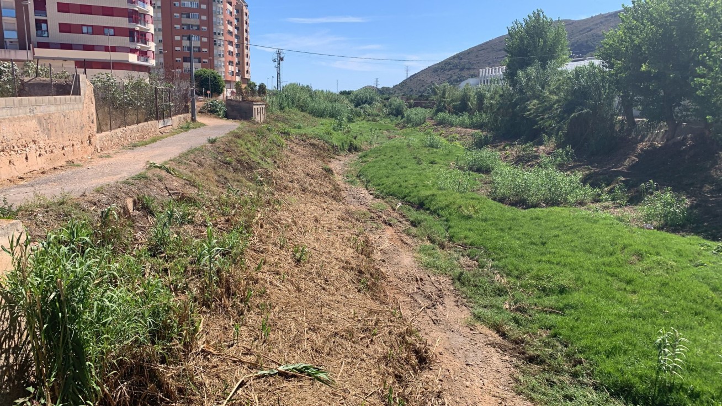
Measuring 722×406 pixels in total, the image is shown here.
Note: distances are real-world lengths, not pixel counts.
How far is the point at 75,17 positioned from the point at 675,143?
54.0m

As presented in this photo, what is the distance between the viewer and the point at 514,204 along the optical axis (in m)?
15.1

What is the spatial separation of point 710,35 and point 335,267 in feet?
52.8

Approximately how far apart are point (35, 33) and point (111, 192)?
5174 centimetres

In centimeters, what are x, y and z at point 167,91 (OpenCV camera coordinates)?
(-878, -507, 2103)

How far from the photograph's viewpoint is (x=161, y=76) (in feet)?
125

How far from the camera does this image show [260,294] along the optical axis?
267 inches

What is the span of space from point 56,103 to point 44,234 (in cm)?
640

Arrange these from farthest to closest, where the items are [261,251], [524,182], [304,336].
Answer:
[524,182], [261,251], [304,336]

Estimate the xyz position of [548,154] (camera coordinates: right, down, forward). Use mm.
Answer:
(9511, -2444, 23453)

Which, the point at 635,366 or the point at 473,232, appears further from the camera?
the point at 473,232

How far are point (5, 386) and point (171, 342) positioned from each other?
56.3 inches

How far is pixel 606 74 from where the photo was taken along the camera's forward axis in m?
22.1

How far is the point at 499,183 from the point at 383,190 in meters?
4.16

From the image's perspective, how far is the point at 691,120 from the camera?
18.9 meters

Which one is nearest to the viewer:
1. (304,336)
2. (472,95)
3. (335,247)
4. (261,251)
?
(304,336)

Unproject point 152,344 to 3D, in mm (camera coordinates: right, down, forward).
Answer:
(-2167, 1473, 4820)

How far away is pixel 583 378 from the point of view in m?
6.29

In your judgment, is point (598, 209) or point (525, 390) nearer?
point (525, 390)

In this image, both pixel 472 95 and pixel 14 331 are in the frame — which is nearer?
pixel 14 331

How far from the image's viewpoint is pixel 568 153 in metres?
22.5

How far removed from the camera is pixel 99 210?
738 cm

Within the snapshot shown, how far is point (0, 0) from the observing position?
46.4 metres
